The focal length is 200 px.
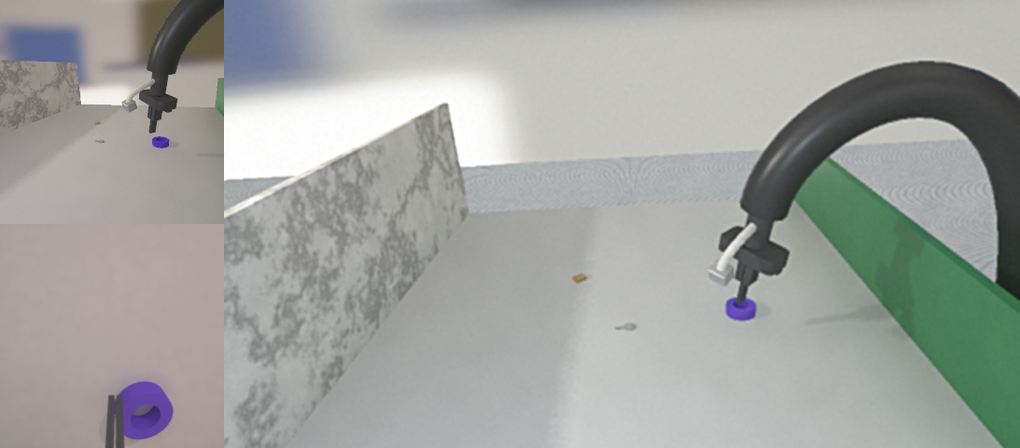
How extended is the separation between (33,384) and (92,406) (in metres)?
0.06

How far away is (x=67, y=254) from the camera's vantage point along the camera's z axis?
151 mm

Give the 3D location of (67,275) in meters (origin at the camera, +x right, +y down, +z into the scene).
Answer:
(-0.035, -0.048, 0.157)

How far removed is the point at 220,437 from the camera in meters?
0.27

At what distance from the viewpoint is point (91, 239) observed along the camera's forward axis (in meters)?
0.15

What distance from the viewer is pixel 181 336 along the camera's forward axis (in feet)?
0.65

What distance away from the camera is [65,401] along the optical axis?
0.671ft

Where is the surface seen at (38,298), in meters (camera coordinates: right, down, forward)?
(-0.059, -0.030, 0.161)

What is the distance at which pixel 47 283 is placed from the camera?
0.16 m

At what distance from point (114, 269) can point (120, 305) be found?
3.1 centimetres

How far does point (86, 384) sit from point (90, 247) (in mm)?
126

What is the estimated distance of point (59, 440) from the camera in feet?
0.73

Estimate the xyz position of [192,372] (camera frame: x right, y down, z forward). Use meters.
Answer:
(0.087, 0.039, 0.219)

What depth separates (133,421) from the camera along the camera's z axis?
0.715 ft

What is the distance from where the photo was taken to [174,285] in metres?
0.18
